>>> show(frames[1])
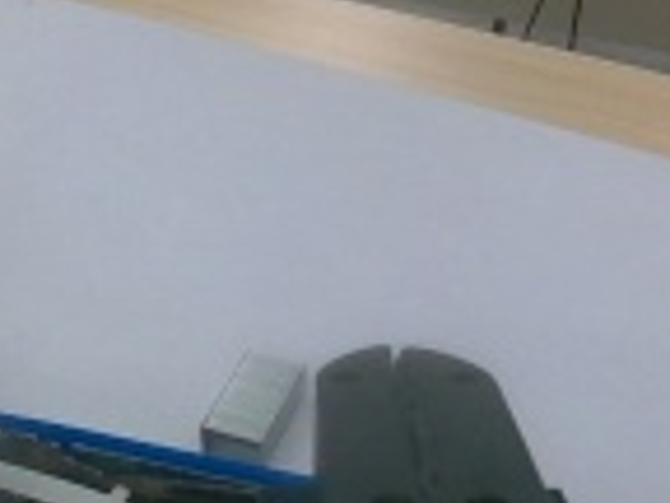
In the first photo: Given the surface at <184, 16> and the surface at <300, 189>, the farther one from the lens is the surface at <184, 16>.
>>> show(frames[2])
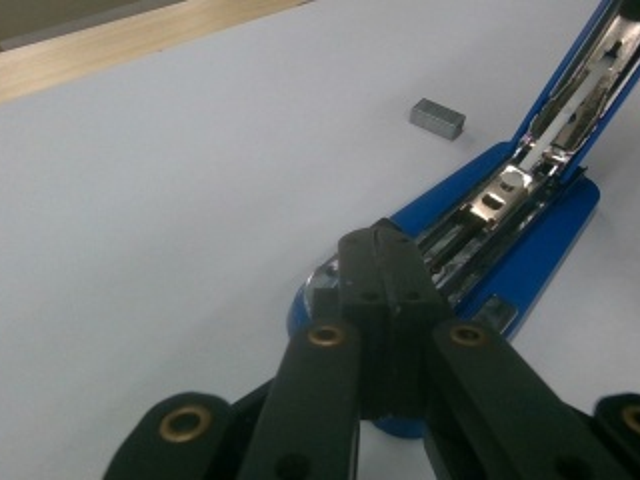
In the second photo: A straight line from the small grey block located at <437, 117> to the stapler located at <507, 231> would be 3.5 in long.
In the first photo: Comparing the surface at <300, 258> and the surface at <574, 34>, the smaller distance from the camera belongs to the surface at <300, 258>.
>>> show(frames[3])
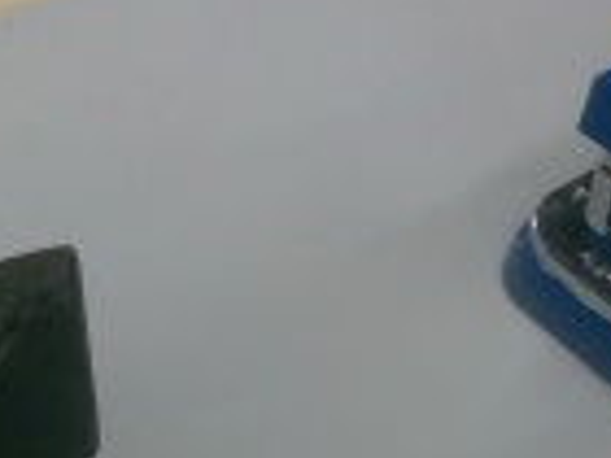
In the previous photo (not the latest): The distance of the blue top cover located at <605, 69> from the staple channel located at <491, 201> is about 2.3 in.
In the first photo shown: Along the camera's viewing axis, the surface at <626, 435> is 7.8 in out.
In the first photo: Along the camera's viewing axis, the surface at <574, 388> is 8.2 in out.
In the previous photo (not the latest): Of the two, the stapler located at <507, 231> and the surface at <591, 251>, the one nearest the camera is the stapler located at <507, 231>.
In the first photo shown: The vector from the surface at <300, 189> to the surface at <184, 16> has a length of 6.7 in.
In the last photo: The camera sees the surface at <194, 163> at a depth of 9.8 in.
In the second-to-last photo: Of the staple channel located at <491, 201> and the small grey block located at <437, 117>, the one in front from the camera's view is the staple channel.
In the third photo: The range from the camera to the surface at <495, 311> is 8.0 in.
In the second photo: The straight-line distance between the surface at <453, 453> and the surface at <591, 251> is 5.1 in.
